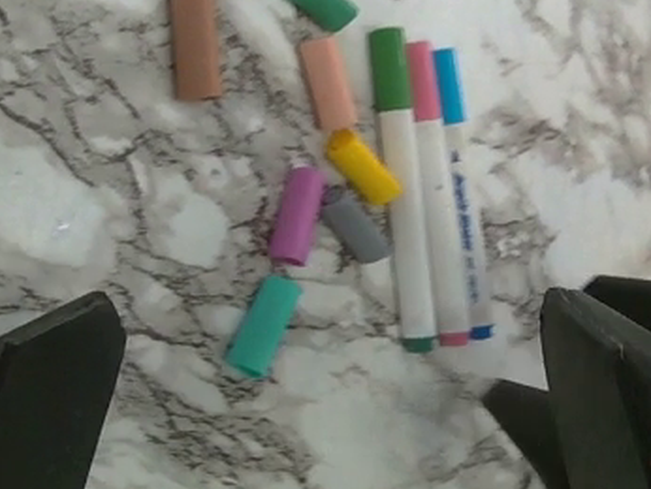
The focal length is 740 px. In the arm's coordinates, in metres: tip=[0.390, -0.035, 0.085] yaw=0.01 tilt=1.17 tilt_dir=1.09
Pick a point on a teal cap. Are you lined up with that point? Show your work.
Teal cap: pixel (258, 335)
Spot straight below the gripper: (131, 297)
Error right in the picture ≈ 0.039 m
Error up in the picture ≈ -0.012 m
Picture right, in the arm's axes = (cos(yaw), sin(yaw)) = (cos(0.01), sin(0.01)) = (1.000, 0.010)
Picture up, in the arm's axes = (-sin(yaw), cos(yaw)) = (-0.010, 1.000)
Move = error right × picture right + error up × picture up = 0.039 × (1.000, 0.010) + (-0.012) × (-0.010, 1.000) = (0.039, -0.012) m
New position = tip + move = (0.390, -0.035) + (0.039, -0.012) = (0.429, -0.047) m
Length of the move = √(0.039² + (-0.012)²) = 0.041 m
Lined up (within 0.02 m)? 0.041 ≥ 0.02, so no
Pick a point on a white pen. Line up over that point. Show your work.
White pen: pixel (446, 266)
Spot straight below the gripper: (131, 297)
Error right in the picture ≈ 0.135 m
Error up in the picture ≈ 0.009 m
Picture right, in the arm's axes = (cos(yaw), sin(yaw)) = (cos(0.01), sin(0.01)) = (1.000, 0.010)
Picture up, in the arm's axes = (-sin(yaw), cos(yaw)) = (-0.010, 1.000)
Move = error right × picture right + error up × picture up = 0.135 × (1.000, 0.010) + 0.009 × (-0.010, 1.000) = (0.135, 0.010) m
New position = tip + move = (0.390, -0.035) + (0.135, 0.010) = (0.525, -0.025) m
Length of the move = √(0.135² + 0.010²) = 0.135 m
Lined up already (within 0.02 m)? 0.135 ≥ 0.02, so no
